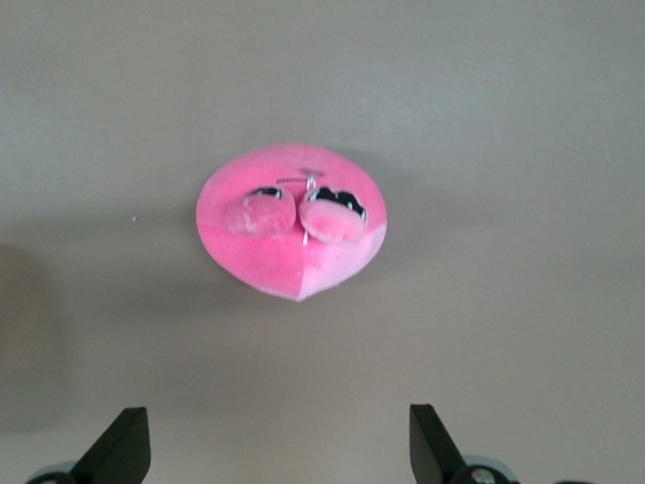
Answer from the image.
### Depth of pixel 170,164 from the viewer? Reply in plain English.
Pixel 170,164 sits about 509 mm away.

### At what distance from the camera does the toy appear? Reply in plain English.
It's about 343 mm away.

